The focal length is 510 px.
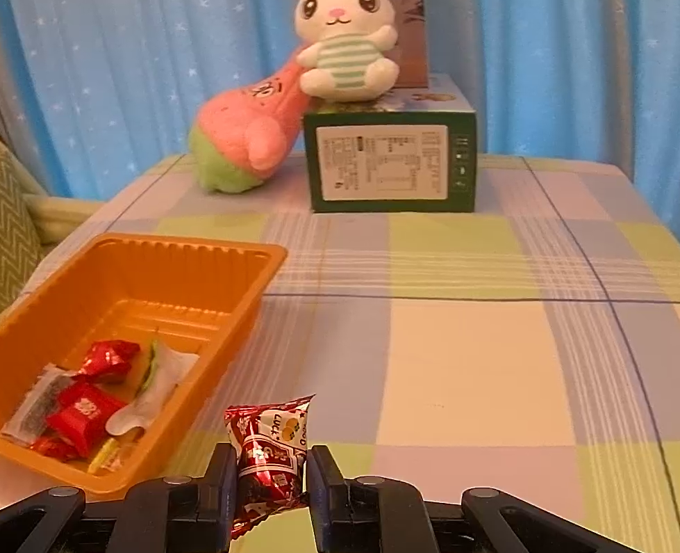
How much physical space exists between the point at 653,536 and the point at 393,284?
1.083ft

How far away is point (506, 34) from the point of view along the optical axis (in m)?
0.793

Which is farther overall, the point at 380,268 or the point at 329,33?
the point at 329,33

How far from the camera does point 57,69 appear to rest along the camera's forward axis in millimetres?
1176

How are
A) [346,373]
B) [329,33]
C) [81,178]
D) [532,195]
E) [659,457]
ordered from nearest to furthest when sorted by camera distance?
[659,457] → [346,373] → [329,33] → [532,195] → [81,178]

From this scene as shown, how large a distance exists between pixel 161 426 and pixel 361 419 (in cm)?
14.8

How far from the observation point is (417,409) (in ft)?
1.224

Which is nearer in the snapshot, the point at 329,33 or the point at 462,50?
the point at 329,33

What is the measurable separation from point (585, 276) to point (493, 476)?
27.4cm

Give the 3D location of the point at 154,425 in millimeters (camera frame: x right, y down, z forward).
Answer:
(-108, 87, 283)

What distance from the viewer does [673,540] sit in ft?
0.832

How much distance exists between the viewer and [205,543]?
0.082 metres

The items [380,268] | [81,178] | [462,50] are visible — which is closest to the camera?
[380,268]

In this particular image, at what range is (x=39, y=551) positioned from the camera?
5.8cm

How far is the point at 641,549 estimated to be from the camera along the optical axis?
25.4 centimetres

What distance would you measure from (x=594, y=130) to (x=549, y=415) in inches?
25.07

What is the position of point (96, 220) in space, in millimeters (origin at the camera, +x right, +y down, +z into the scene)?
(-345, -87, 685)

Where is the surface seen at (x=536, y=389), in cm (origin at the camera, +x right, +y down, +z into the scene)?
(15.6, 8.4, 38.0)

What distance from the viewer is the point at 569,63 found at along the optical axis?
2.587ft

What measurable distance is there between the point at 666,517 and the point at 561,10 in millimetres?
789

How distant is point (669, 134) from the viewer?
76.6 cm

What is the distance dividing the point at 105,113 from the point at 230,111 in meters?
0.741

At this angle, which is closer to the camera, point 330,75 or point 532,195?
point 330,75
